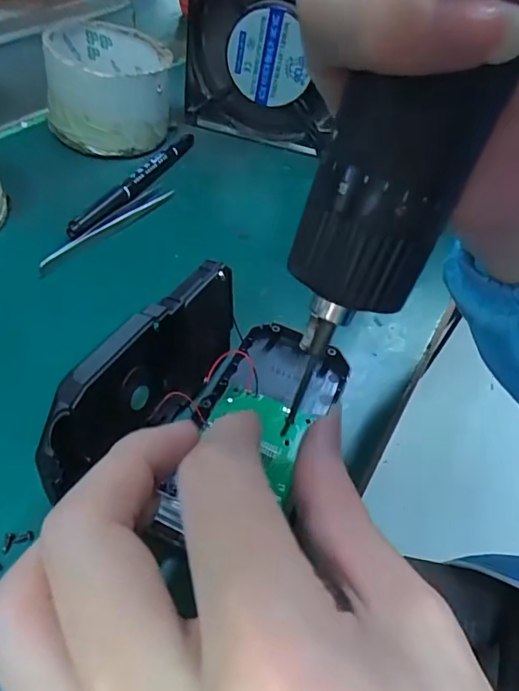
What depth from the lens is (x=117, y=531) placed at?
10.8 centimetres

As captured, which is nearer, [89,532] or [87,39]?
[89,532]

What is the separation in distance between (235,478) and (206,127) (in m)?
0.340

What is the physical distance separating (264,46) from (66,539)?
1.101 feet

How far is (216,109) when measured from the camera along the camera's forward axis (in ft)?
1.242

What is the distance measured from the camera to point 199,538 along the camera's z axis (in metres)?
0.096

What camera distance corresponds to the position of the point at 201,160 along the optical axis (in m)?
0.360

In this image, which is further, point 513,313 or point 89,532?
point 513,313

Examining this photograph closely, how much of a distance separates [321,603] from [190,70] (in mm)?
375

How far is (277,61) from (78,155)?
150 millimetres

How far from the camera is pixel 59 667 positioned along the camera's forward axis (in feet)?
0.316

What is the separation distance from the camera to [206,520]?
0.322ft

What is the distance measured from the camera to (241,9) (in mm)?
326

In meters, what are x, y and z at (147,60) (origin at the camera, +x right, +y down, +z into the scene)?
(-0.081, -0.206, 0.357)

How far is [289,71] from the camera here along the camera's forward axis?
34.2 centimetres

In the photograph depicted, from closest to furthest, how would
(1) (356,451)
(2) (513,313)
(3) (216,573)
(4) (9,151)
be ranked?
1. (3) (216,573)
2. (2) (513,313)
3. (1) (356,451)
4. (4) (9,151)

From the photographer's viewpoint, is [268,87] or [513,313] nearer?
[513,313]

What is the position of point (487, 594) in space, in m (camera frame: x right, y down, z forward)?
(0.157, 0.172, 0.341)

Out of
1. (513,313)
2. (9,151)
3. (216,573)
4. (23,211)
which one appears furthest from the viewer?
(9,151)

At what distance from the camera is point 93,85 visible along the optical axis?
304 mm

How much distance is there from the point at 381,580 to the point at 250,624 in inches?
2.06

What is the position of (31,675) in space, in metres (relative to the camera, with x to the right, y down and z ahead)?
(-0.045, 0.066, 0.098)
